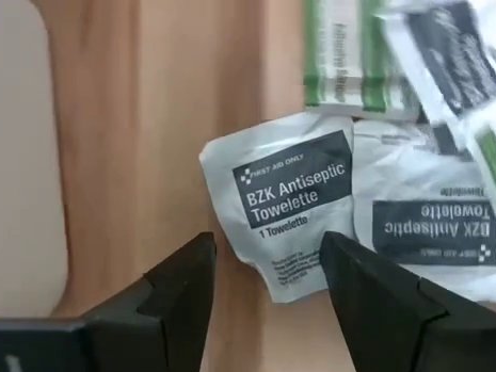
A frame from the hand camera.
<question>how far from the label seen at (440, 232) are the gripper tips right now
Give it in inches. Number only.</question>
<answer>1.9</answer>
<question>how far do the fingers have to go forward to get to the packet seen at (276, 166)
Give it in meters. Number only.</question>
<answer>0.006</answer>
